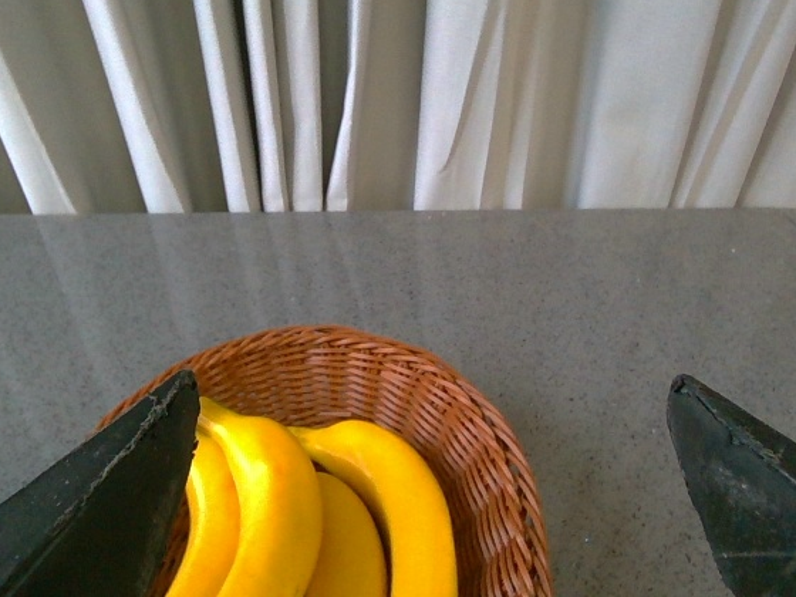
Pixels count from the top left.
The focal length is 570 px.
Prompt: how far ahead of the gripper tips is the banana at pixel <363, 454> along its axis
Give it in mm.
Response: about 140 millimetres

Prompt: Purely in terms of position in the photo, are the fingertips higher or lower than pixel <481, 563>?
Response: higher

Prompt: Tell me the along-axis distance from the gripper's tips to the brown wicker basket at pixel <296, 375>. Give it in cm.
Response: about 20.7 centimetres

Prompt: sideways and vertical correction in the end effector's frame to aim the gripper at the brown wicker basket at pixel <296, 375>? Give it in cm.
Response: left 6.7 centimetres, down 18.0 centimetres

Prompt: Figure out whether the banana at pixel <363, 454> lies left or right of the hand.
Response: left

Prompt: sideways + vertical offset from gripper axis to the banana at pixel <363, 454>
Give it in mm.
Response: left 21 millimetres, down 176 millimetres

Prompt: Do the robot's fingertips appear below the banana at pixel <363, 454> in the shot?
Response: no

